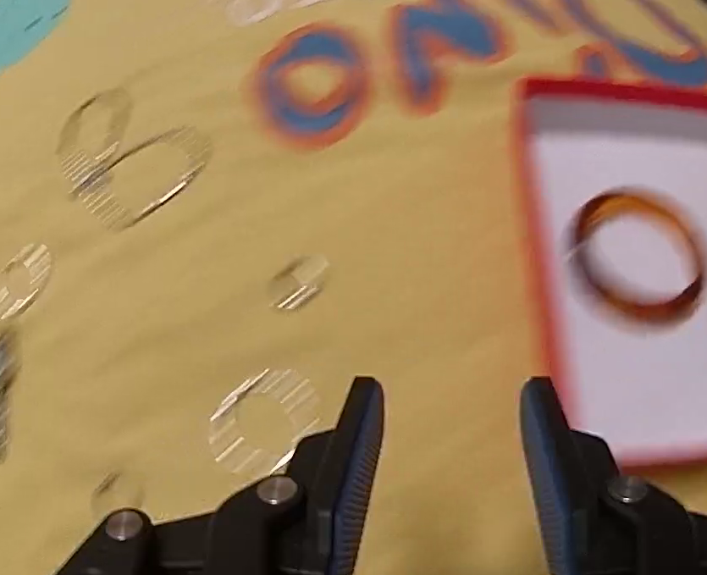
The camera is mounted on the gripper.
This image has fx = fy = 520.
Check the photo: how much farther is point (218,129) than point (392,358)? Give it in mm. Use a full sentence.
Depth-wise, point (218,129) exceeds point (392,358) by 75 mm.

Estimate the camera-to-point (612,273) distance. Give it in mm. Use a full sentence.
The range from the camera to point (612,273) is 233 mm.

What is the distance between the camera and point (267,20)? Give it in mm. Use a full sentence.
The distance from the camera to point (267,20) is 353 mm.

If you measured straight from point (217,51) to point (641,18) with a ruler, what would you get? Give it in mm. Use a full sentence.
The distance from point (217,51) to point (641,18) is 342 mm.

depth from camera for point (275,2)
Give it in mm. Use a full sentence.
Seen from the camera, point (275,2) lies at a depth of 368 mm.

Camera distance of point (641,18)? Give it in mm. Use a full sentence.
The depth of point (641,18) is 342 mm.

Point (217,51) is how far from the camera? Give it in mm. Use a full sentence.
The distance between the lens and point (217,51) is 338 mm.

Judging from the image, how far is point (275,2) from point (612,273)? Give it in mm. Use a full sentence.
Taking depth into account, point (275,2) and point (612,273) are 322 mm apart.

